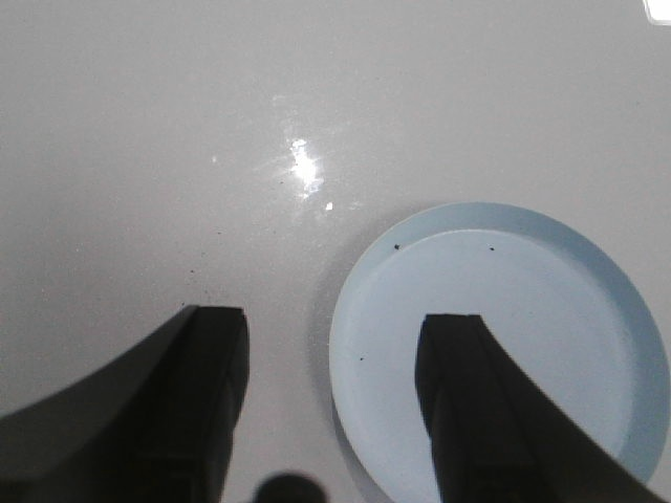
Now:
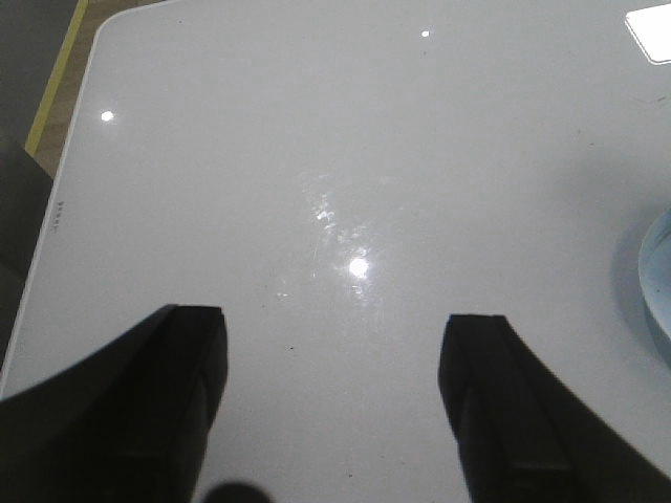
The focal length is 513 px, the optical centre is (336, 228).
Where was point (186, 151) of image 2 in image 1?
[105, 17]
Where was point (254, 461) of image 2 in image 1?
out of view
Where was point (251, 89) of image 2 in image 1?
out of view
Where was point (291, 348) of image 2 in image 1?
hidden
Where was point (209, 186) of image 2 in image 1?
[132, 83]
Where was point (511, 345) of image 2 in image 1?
on the gripper
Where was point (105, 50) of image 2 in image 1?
out of view
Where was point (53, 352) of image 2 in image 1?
out of view
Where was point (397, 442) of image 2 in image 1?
out of view
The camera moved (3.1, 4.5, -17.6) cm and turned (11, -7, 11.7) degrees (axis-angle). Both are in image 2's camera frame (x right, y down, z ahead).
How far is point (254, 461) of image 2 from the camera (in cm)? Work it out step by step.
Same point in image 1: out of view, so can't triangulate
Estimated depth ≈ 41.0 cm
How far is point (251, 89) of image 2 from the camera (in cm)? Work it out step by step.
Same point in image 1: out of view, so can't triangulate
Estimated depth ≈ 64.9 cm
